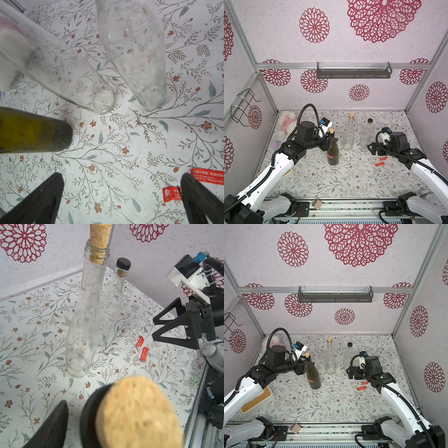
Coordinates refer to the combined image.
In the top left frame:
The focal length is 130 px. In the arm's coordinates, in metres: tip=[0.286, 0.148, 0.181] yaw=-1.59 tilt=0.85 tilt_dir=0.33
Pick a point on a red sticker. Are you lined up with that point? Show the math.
Red sticker: at (207, 176)
Where the gripper would land if lowered vertically: (154, 165)
Offset right in the picture ~ 0.089 m
Offset up in the picture ~ -0.015 m
Picture right, in the arm's axes = (cos(yaw), sin(yaw)) = (cos(-1.59), sin(-1.59)) = (-0.019, -1.000)
Picture up, in the arm's axes = (-sin(yaw), cos(yaw)) = (1.000, -0.019)
Move = offset right * picture right + offset up * picture up = 0.089 * (-0.019, -1.000) + (-0.015) * (1.000, -0.019) = (-0.017, -0.089) m
New position = tip + move = (0.286, 0.148) + (-0.017, -0.089) = (0.269, 0.059) m
Distance to move = sqrt((-0.017)**2 + (-0.089)**2) = 0.091 m
Lined up (within 0.02 m)? 0.091 >= 0.02, so no
